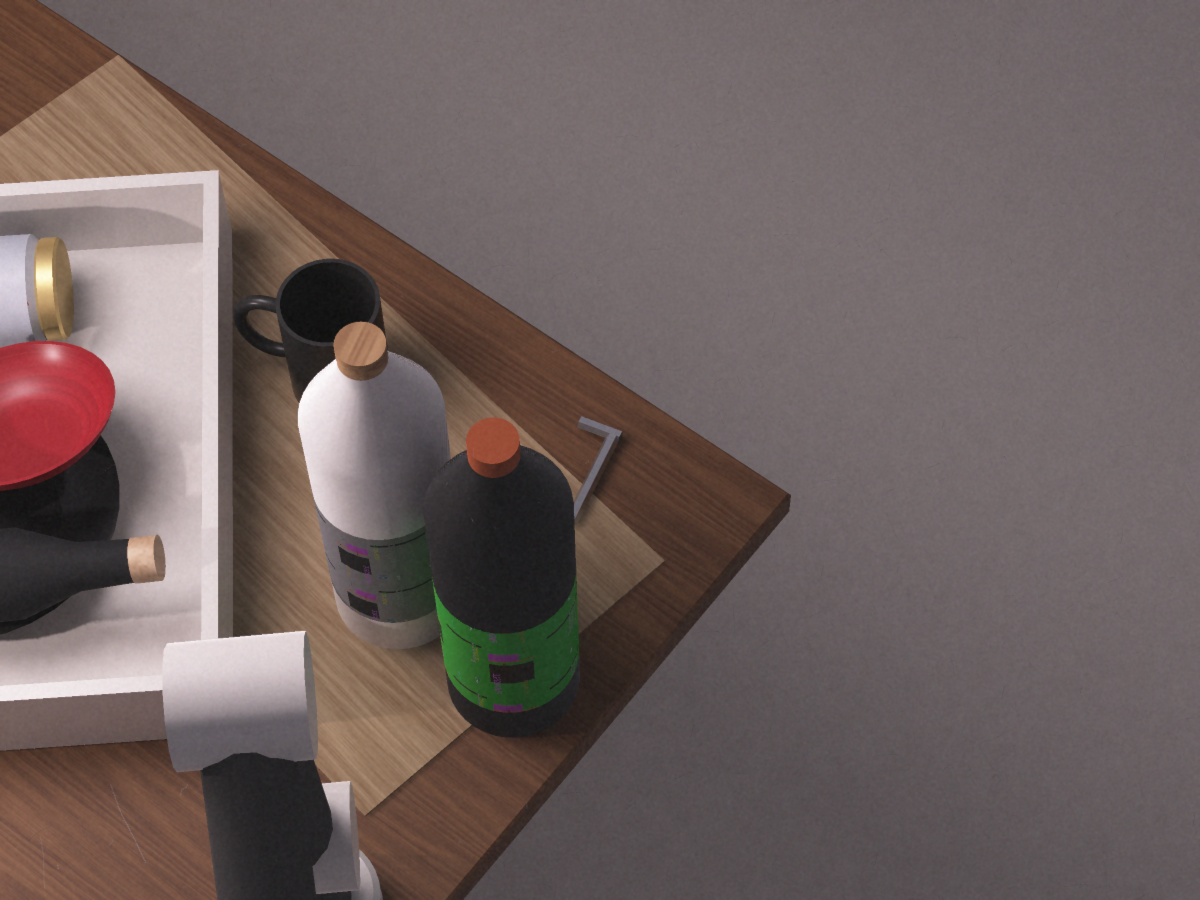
(1) Can you tell how much farther the camera is from the point at 183,369 than from the bottle at 375,484 (centimetres)? Answer in JSON.
Solution: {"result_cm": 30}
(2) How far off is the jar at 34,290 from whoever took this picture (centimetres)? Answer in JSON.
Solution: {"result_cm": 181}
(3) Identify whichever of the hex key at 598,462 and the point at 704,29 lies farther from the camera. Answer in JSON.
Solution: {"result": "point at 704,29"}
